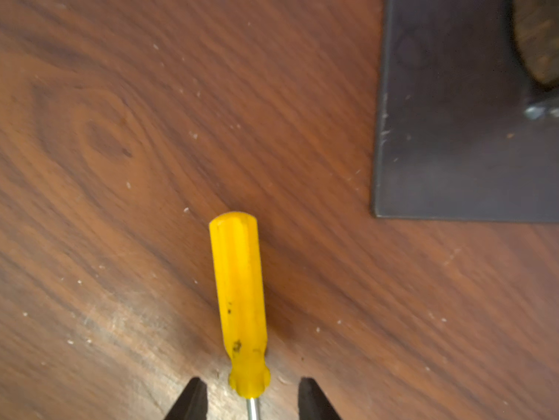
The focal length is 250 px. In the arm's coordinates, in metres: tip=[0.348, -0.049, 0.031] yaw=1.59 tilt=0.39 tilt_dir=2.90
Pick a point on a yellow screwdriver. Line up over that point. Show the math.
Yellow screwdriver: at (232, 227)
Where the gripper would land: (249, 379)
Offset right in the image ≈ -0.007 m
Offset up in the image ≈ 0.055 m
Image right, in the arm's axes = (cos(yaw), sin(yaw)) = (cos(1.59), sin(1.59)) = (-0.019, 1.000)
Image up, in the arm's axes = (-sin(yaw), cos(yaw)) = (-1.000, -0.019)
Move = offset right × image right + offset up × image up = -0.007 × (-0.019, 1.000) + 0.055 × (-1.000, -0.019) = (-0.055, -0.008) m
New position = tip + move = (0.348, -0.049) + (-0.055, -0.008) = (0.293, -0.057) m
Length of the move = √((-0.055)² + (-0.008)²) = 0.056 m
Lined up before moving (within 0.02 m)? 0.056 ≥ 0.02, so no
